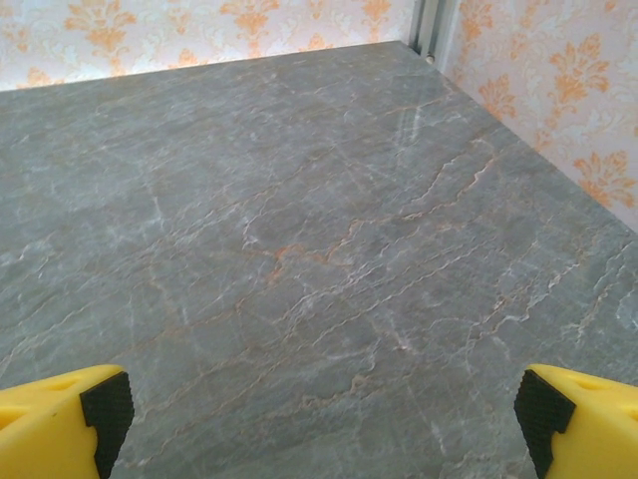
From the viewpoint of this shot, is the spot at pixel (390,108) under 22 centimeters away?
No
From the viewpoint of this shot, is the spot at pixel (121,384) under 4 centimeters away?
No
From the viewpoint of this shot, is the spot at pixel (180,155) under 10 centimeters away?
No
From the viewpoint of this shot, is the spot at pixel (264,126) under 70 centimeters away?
Yes
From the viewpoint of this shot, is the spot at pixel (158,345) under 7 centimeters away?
No
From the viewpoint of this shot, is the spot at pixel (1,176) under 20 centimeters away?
No
